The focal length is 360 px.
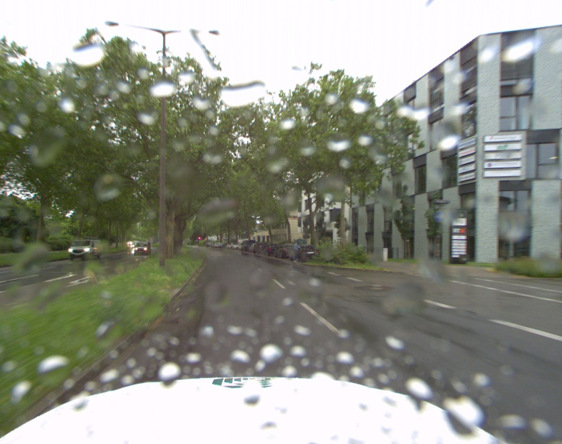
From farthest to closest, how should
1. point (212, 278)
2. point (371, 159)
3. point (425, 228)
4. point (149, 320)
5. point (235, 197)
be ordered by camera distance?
point (235, 197)
point (425, 228)
point (371, 159)
point (212, 278)
point (149, 320)

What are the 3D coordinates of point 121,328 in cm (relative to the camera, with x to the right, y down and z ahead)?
(-253, 165, 529)

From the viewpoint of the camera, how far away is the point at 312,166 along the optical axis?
2982 centimetres

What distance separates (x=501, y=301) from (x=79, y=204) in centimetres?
4449

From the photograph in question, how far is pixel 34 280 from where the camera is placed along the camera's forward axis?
12.9 m

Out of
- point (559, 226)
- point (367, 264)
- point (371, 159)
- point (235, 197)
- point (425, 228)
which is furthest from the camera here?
point (235, 197)

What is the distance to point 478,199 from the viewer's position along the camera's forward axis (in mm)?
30469

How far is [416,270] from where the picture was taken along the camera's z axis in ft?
65.1

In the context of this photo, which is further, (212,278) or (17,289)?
(212,278)

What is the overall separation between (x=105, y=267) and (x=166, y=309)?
14882 mm

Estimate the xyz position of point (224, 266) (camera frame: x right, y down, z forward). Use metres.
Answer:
(-3.74, 2.82, 22.32)

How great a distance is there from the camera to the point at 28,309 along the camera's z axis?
5.15 meters

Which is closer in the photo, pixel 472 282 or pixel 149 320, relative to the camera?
pixel 149 320

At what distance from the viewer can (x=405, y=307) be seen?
889 cm

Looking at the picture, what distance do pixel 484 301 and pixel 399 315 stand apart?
3.64 metres

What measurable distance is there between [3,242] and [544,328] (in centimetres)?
4705

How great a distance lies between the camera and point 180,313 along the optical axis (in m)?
7.58

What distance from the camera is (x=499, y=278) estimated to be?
643 inches

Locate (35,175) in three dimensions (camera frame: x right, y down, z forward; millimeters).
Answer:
(-20202, -3777, 27156)

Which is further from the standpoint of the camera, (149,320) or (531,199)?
(531,199)

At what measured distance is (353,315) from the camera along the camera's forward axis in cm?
758

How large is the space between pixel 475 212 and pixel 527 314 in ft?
82.7

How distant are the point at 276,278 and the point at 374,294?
4.69 metres
